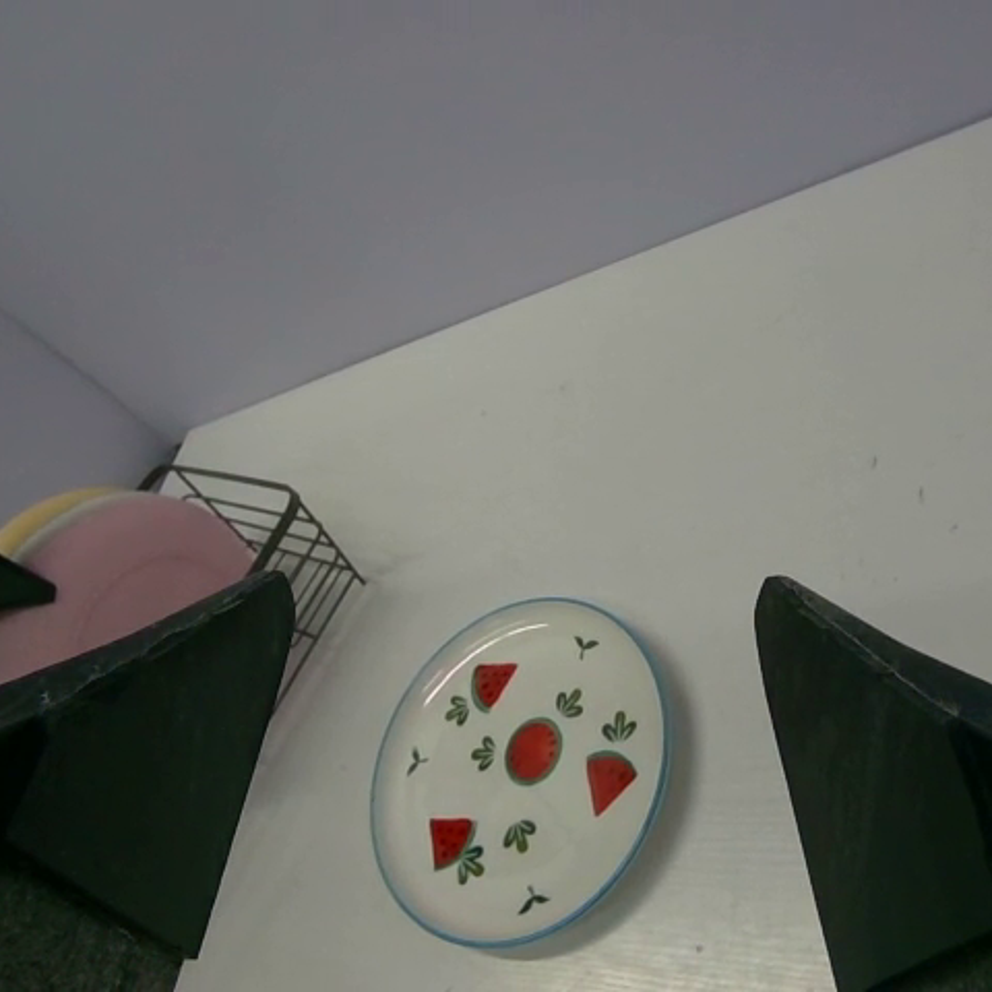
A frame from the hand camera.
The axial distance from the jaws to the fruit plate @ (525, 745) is 12 centimeters.
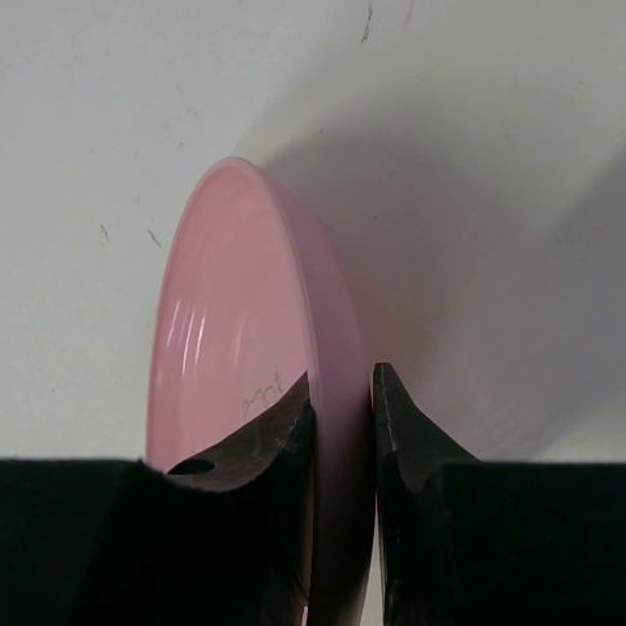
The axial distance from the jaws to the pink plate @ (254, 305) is 7 centimeters.
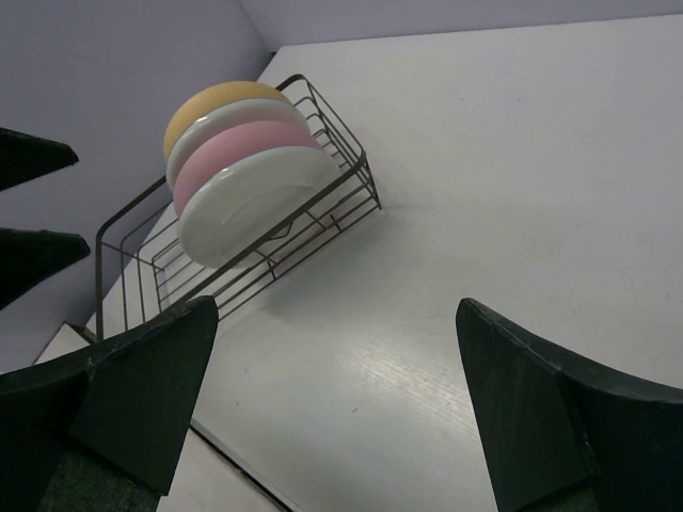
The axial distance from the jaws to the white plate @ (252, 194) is 24 centimeters.
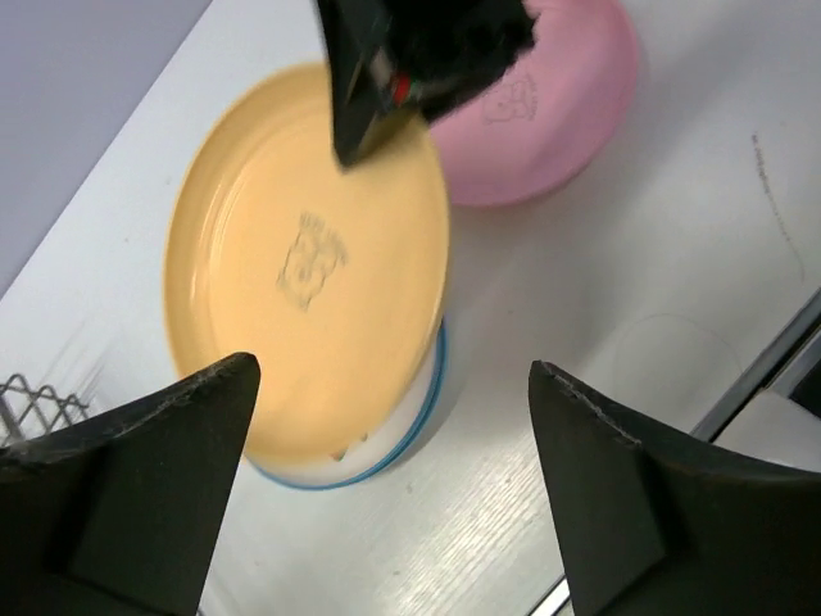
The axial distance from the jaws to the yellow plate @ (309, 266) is 11 centimeters.
